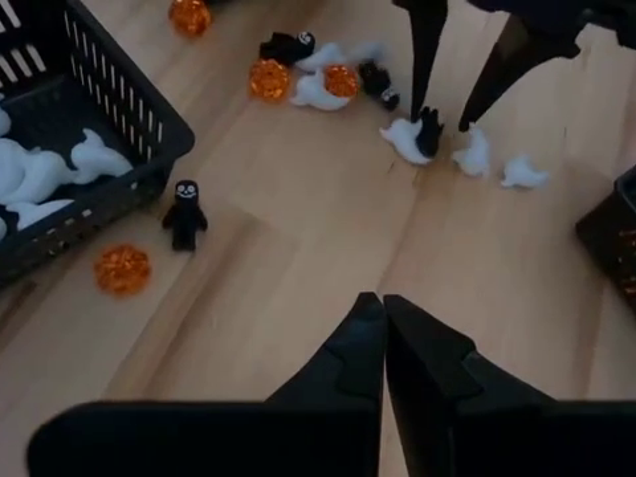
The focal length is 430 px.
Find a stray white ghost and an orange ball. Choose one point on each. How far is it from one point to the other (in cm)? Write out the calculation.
Stray white ghost: at (472, 158), depth ~ 28.4 cm
Orange ball: at (269, 73), depth ~ 25.7 cm
Offset in the image plane ~ 13.7 cm
Depth offset = 28.4 - 25.7 = 2.7 cm
Total distance = sqrt(offset in the image plane**2 + depth offset**2) = sqrt(13.7**2 + 2.7**2) = 14.0 cm
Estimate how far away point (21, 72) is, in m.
0.21
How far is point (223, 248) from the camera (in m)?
0.22
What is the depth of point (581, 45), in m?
0.36
